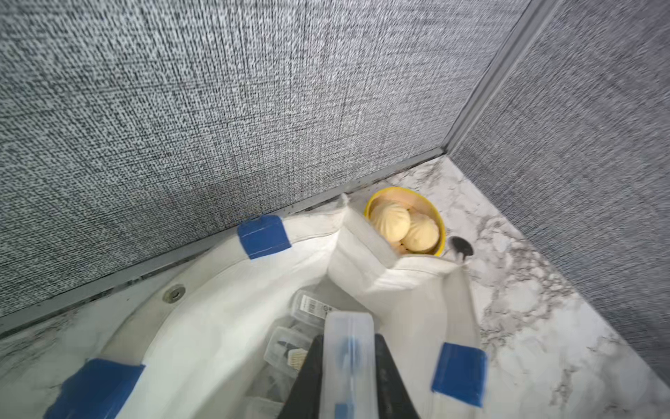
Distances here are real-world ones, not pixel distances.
(1) Distance, the point at (530, 245) to the point at (75, 110)? No need to be exact. Say it as you would aloud.
Solution: eight hundred five millimetres
(2) What's the distance from my viewpoint to the point at (605, 146)? No need to be exact. Say it as you would aloud.
Solution: four hundred fifty-nine millimetres
(3) Report the point-to-point distance between the point at (605, 146) and the point at (292, 104). No need to be exact. Say it as you would aloud.
Solution: six hundred two millimetres
(4) How much distance separates the camera from the point at (75, 110)? No need to be exact. Say it as you would aloud.
Solution: two hundred twenty millimetres
(5) Which is closer: the point at (292, 104), the point at (591, 54)?
Solution: the point at (292, 104)
(6) How distant is the point at (514, 259) from the point at (591, 54)? No need to be exact. Say it as you would aloud.
Solution: three hundred ninety-five millimetres
(7) Distance of the point at (514, 259) from the lens? No need to be exact. Say it as you would aloud.
Solution: five hundred thirty-seven millimetres
